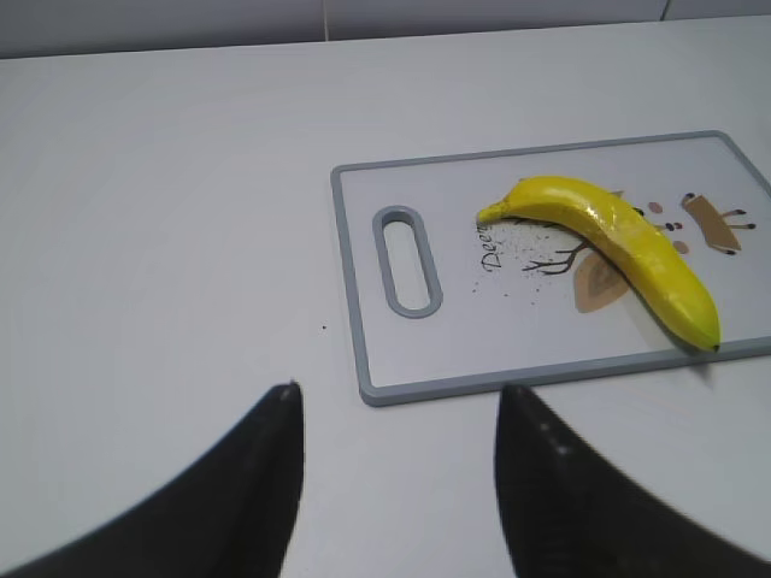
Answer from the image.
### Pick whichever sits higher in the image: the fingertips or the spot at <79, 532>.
The fingertips are higher in the image.

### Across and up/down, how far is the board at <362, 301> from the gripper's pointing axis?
Go 0.023 m left and 0.094 m down.

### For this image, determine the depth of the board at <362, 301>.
0.420 m, roughly.

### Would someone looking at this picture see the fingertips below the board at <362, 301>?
Yes.

